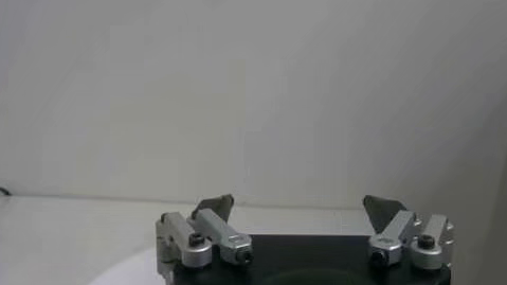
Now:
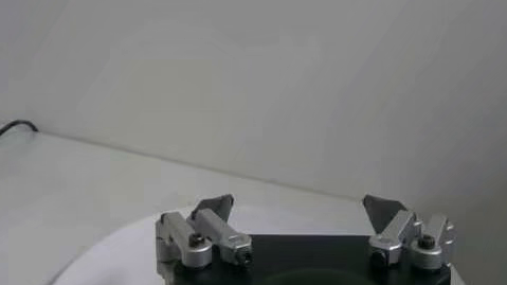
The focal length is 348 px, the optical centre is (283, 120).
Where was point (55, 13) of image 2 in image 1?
[12, 81]
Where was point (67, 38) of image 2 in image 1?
[27, 103]
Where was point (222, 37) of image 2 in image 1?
[174, 80]
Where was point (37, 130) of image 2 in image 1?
[10, 194]
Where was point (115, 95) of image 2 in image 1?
[83, 148]
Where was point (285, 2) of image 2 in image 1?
[226, 40]
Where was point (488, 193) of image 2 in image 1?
[439, 180]
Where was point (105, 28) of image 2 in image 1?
[63, 87]
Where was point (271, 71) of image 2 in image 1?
[224, 103]
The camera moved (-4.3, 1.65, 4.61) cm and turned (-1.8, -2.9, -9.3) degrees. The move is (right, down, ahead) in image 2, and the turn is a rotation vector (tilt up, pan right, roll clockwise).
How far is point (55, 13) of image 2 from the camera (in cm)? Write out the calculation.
In image 1: (12, 81)
Lens distortion: small
Corrected for the turn = (12, 81) rotated by (1.8, 2.9, 9.3) degrees = (48, 31)
Parallax in y = 31 - 13 = 18 px
Pixels from centre = 31 - 120 = -89 px
Depth = (focal length × move down - pixels from centre × move ahead) / parallax = (348 × 1.65 - (-89) × 4.61) / 18 = (574.2 - (-410.29)) / 18 = 984.49 / 18 = 54.7 cm
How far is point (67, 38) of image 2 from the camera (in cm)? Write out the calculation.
In image 1: (27, 103)
Lens distortion: small
Corrected for the turn = (27, 103) rotated by (1.8, 2.9, 9.3) degrees = (59, 54)
Parallax in y = 54 - 38 = 16 px
Pixels from centre = 54 - 120 = -66 px
Depth = (focal length × move down - pixels from centre × move ahead) / parallax = (348 × 1.65 - (-66) × 4.61) / 16 = (574.2 - (-304.26)) / 16 = 878.46 / 16 = 54.9 cm
